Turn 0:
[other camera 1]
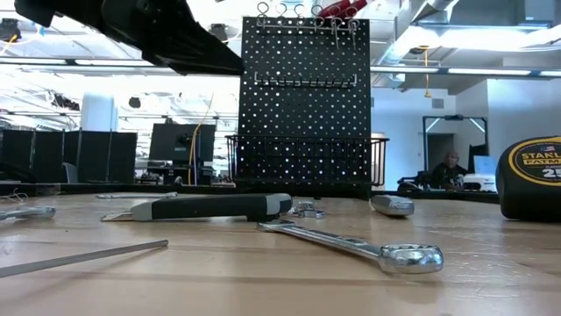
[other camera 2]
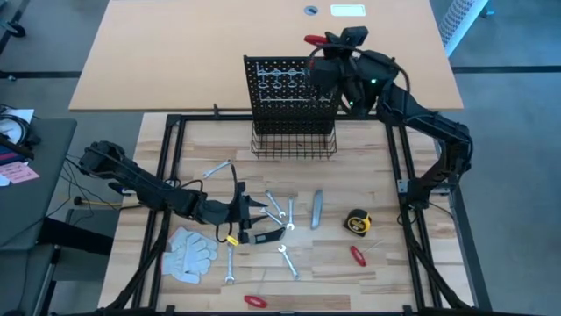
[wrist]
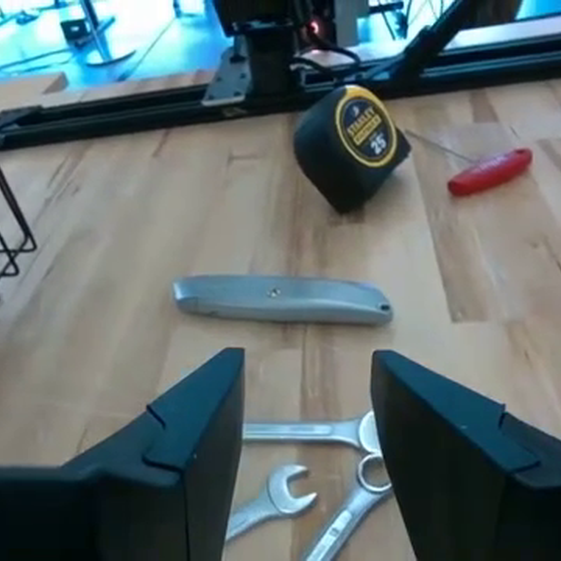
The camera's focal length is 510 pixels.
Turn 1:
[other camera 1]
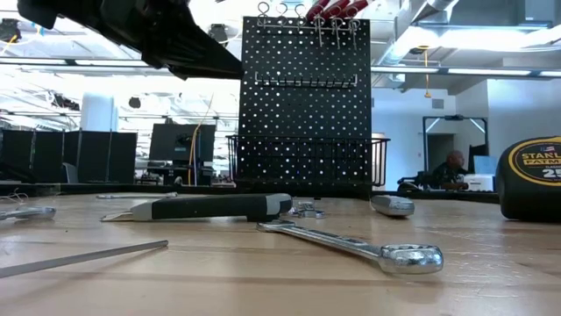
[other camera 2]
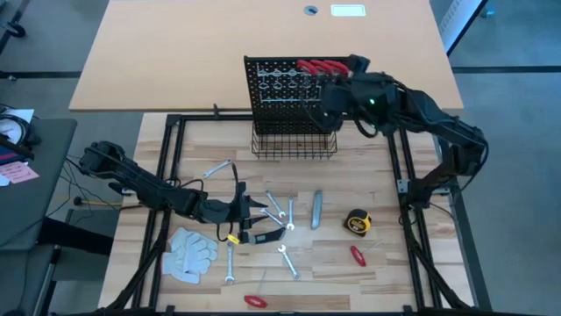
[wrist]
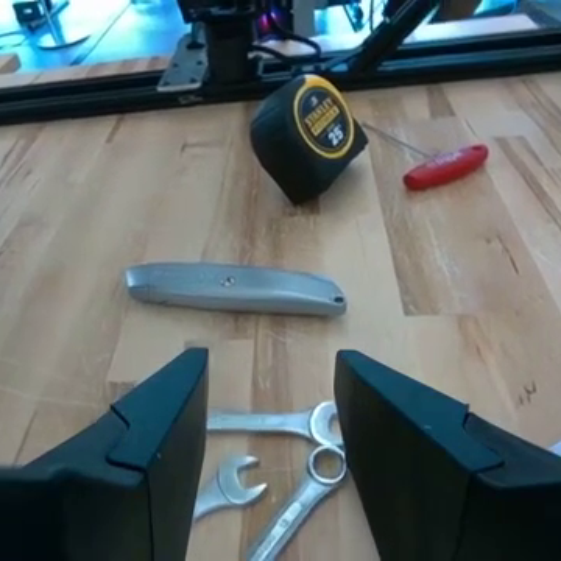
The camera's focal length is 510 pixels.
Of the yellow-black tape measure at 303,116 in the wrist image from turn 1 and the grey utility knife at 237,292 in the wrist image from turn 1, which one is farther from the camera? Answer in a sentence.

It's the yellow-black tape measure.

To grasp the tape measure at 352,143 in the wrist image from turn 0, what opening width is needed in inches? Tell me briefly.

Approximately 3.2 inches.

